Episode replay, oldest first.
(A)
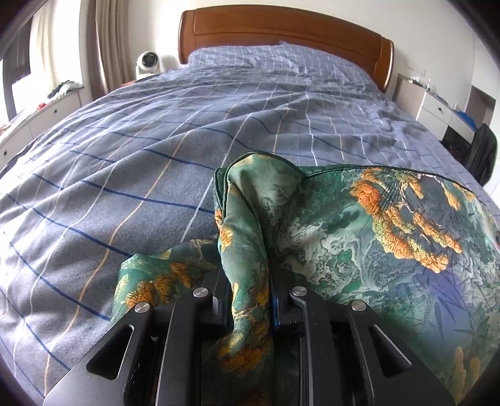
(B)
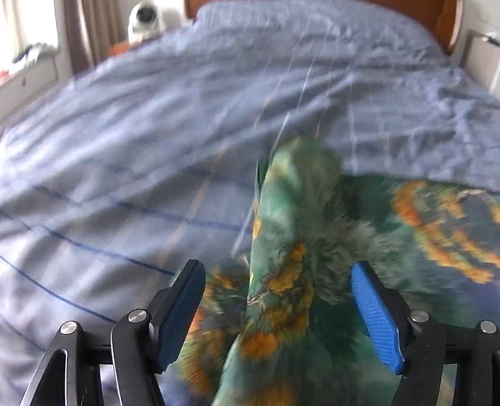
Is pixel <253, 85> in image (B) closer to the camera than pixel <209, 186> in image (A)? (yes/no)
no

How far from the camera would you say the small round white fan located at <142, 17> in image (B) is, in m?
1.381 meters

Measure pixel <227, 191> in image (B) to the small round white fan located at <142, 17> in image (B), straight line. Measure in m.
1.910 meters

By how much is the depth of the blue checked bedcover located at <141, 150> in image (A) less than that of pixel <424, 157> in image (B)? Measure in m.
0.133 meters

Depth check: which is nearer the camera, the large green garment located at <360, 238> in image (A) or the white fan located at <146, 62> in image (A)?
the large green garment

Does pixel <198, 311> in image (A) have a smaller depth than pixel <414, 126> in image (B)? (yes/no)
yes

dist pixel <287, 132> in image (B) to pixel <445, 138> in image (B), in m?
0.314 meters

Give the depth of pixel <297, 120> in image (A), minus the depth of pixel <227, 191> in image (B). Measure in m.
0.060 meters

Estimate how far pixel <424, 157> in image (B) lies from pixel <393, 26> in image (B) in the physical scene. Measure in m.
1.108 meters

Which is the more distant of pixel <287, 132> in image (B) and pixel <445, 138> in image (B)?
pixel <445, 138> in image (B)

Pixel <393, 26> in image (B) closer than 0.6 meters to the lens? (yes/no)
no

